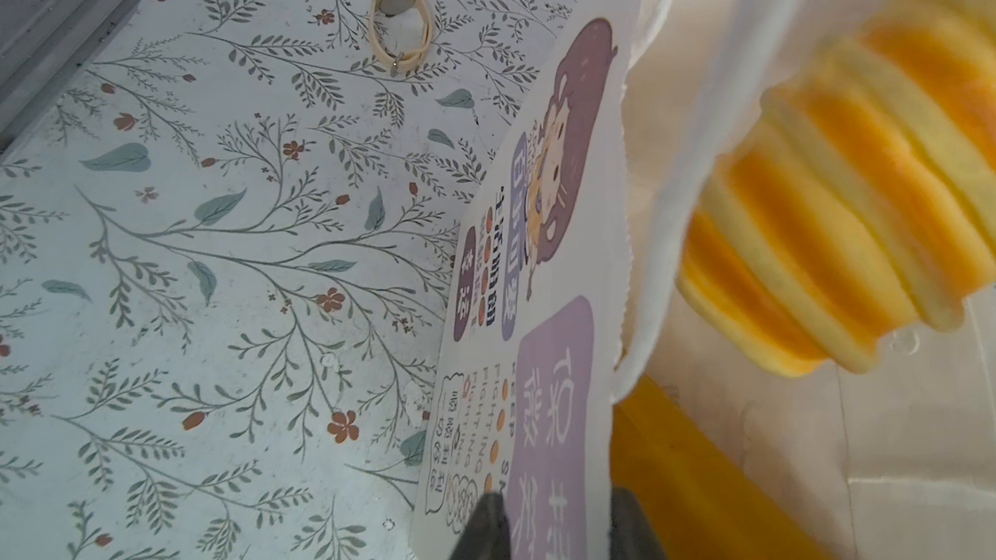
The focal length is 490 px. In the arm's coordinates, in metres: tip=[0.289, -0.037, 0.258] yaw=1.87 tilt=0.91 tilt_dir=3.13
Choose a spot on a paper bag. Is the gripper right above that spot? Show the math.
Paper bag: pixel (554, 379)
Going straight down, the gripper lands at: (556, 522)
Offset right in the image ≈ 0.001 m
Offset up in the image ≈ 0.025 m
Image right, in the arm's axes = (cos(yaw), sin(yaw)) = (cos(1.87), sin(1.87)) = (-0.295, 0.956)
Image up, in the arm's axes = (-sin(yaw), cos(yaw)) = (-0.956, -0.295)
Move = offset right × image right + offset up × image up = 0.001 × (-0.295, 0.956) + 0.025 × (-0.956, -0.295) = (-0.024, -0.006) m
Target = tip + move = (0.289, -0.037) + (-0.024, -0.006) = (0.265, -0.043) m
Distance to move = √((-0.024)² + (-0.006)²) = 0.025 m
Lined up (within 0.02 m)? 0.025 ≥ 0.02, so no
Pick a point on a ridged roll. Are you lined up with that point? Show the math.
Ridged roll: pixel (966, 144)
Going straight down, the gripper lands at: (556, 522)
Offset right in the image ≈ 0.081 m
Offset up in the image ≈ 0.070 m
Image right, in the arm's axes = (cos(yaw), sin(yaw)) = (cos(1.87), sin(1.87)) = (-0.295, 0.956)
Image up, in the arm's axes = (-sin(yaw), cos(yaw)) = (-0.956, -0.295)
Move = offset right × image right + offset up × image up = 0.081 × (-0.295, 0.956) + 0.070 × (-0.956, -0.295) = (-0.091, 0.057) m
Target = tip + move = (0.289, -0.037) + (-0.091, 0.057) = (0.198, 0.020) m
Distance to move = √((-0.091)² + 0.057²) = 0.107 m
Lined up (within 0.02 m)? 0.107 ≥ 0.02, so no
